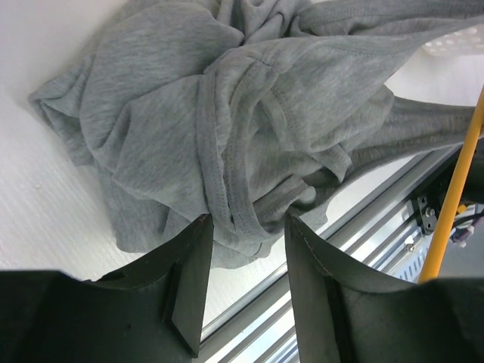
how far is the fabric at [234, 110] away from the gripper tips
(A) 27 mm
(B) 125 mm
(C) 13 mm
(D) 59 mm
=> D
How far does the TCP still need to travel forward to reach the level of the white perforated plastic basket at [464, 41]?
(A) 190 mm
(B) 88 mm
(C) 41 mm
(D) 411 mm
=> A
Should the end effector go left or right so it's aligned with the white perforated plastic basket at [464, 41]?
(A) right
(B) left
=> A
